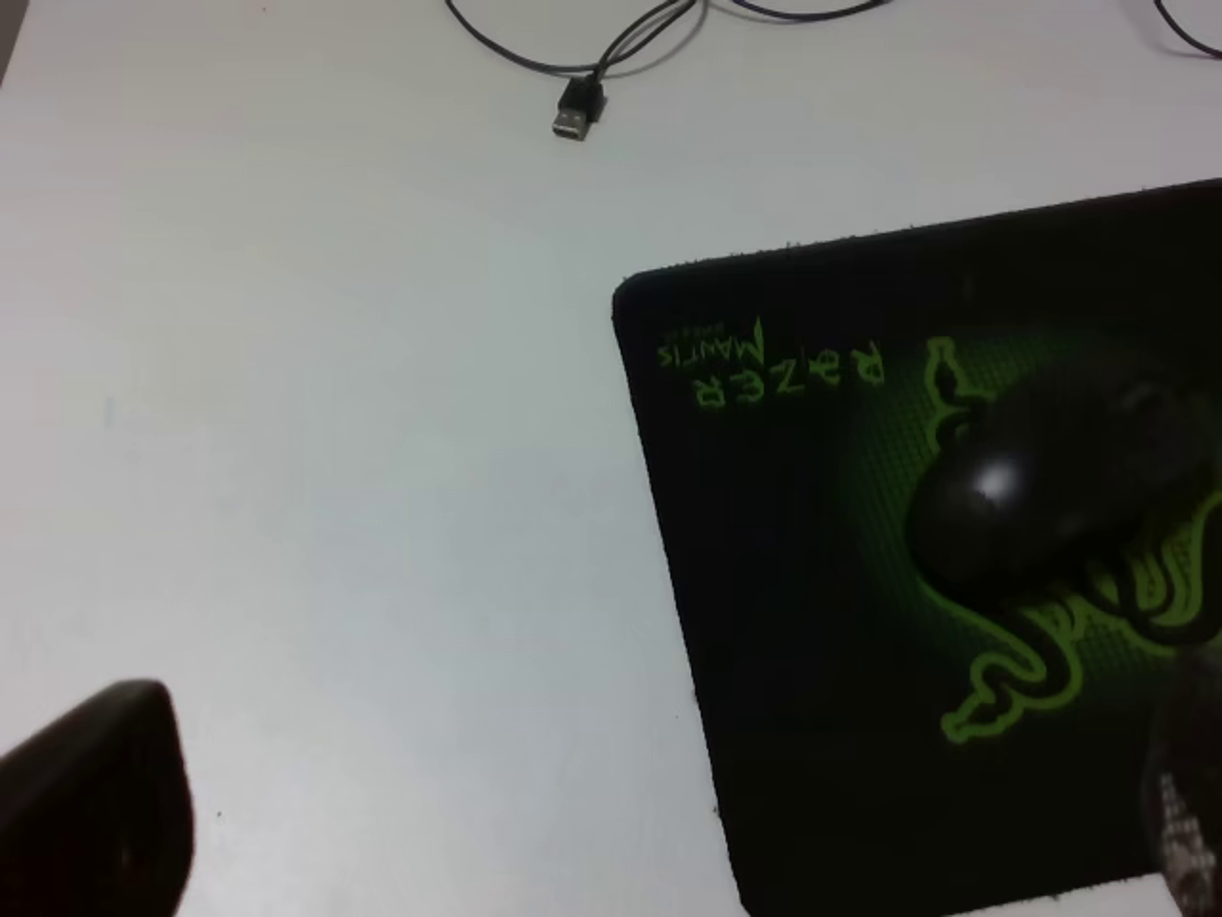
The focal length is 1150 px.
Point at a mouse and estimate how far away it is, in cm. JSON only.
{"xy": [1089, 457], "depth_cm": 37.9}
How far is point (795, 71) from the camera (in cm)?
51.0
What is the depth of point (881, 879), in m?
0.333
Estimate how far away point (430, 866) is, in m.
0.341
